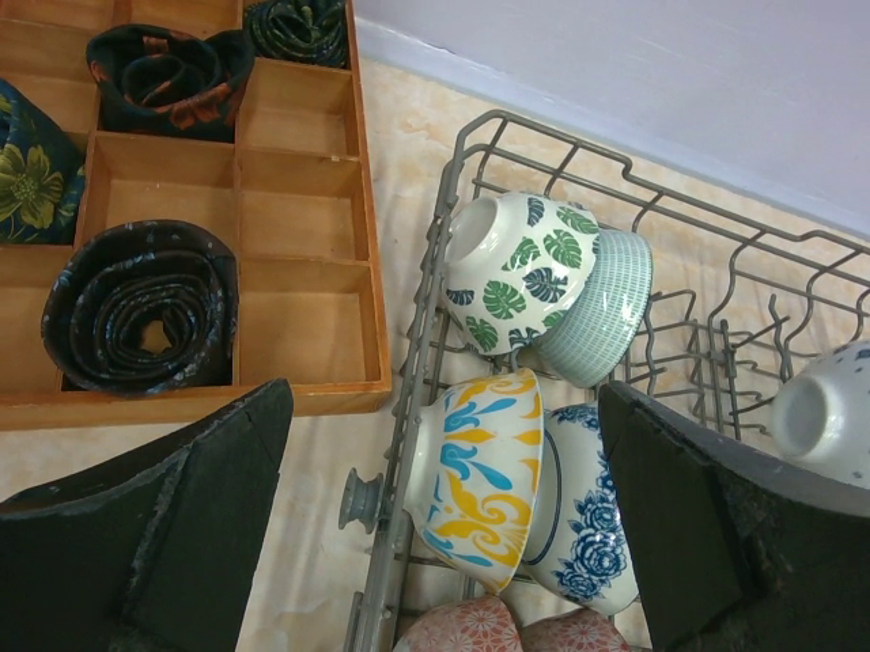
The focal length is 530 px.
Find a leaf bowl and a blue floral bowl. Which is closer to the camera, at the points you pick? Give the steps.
Leaf bowl: at (521, 247), depth ≈ 30.6 cm
Blue floral bowl: at (575, 556), depth ≈ 25.6 cm
Depths: 25.6 < 30.6
Closer: blue floral bowl
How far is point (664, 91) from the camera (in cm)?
51.8
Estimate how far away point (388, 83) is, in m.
0.48
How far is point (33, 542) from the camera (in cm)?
6.2
